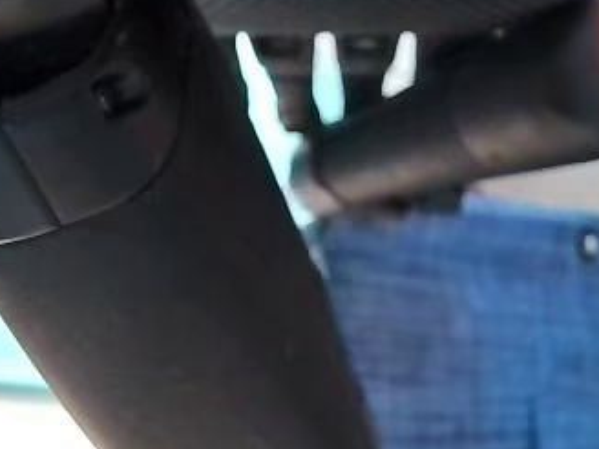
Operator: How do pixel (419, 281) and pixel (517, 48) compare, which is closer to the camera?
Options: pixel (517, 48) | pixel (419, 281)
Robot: pixel (517, 48)
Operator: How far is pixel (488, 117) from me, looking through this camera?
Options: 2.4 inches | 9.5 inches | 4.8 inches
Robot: 4.8 inches
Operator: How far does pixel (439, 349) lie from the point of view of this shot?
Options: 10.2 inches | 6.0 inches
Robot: 10.2 inches
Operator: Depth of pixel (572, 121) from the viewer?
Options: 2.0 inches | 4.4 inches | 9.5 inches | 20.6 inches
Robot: 4.4 inches
